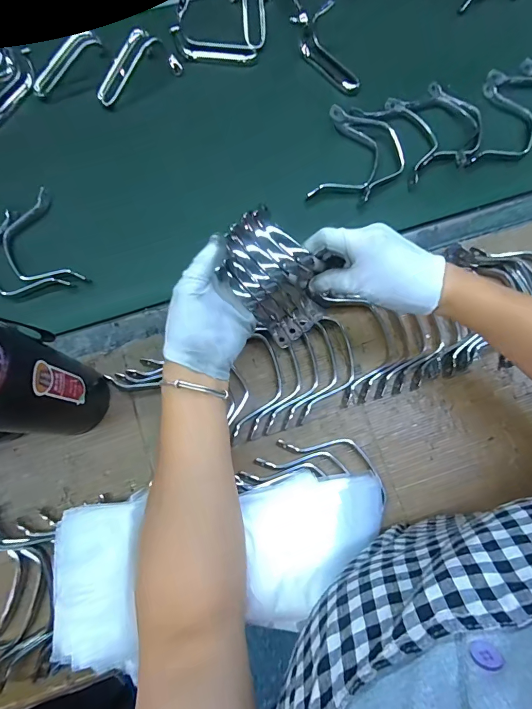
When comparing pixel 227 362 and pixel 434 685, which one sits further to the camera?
pixel 227 362

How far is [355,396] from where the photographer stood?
43.5 cm

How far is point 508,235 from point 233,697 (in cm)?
55.6

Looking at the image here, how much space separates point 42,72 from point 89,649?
0.71m

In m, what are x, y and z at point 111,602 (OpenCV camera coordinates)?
(-0.129, 0.207, 0.323)

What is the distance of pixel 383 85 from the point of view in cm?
74.5

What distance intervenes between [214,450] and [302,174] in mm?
378

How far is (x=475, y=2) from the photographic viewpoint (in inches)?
23.85

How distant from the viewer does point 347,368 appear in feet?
1.47

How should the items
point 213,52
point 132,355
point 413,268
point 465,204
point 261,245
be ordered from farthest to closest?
point 213,52 → point 465,204 → point 132,355 → point 261,245 → point 413,268

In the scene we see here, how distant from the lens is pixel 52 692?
1.182ft

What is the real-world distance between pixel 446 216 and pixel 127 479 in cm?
50.9

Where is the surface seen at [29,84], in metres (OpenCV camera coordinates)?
(-0.340, -0.389, 0.557)

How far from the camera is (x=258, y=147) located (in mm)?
508

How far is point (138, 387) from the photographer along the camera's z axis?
0.44 meters

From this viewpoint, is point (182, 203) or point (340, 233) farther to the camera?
point (182, 203)

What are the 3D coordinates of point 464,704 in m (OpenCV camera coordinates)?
(0.083, 0.146, 0.161)

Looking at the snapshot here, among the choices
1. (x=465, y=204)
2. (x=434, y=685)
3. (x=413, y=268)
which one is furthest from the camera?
(x=465, y=204)

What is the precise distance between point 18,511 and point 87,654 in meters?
0.17

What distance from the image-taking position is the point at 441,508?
0.41 meters

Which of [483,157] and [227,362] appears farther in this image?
[483,157]

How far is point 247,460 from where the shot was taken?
16.28 inches

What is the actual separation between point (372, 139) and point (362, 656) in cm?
55.5
